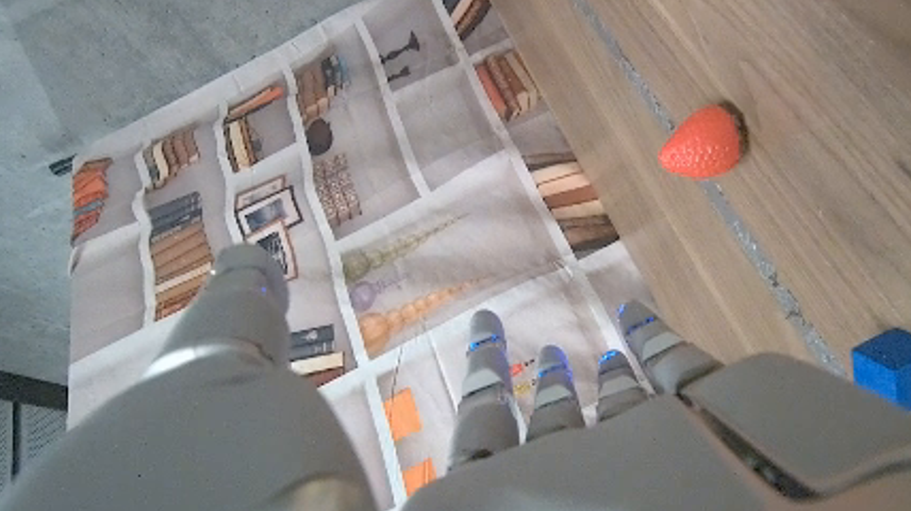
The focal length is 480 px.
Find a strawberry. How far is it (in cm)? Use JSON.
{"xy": [701, 152], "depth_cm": 28.8}
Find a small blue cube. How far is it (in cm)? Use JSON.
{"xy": [895, 360], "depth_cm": 22.1}
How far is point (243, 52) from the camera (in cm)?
90.6
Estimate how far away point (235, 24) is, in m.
0.87
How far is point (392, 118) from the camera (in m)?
0.80
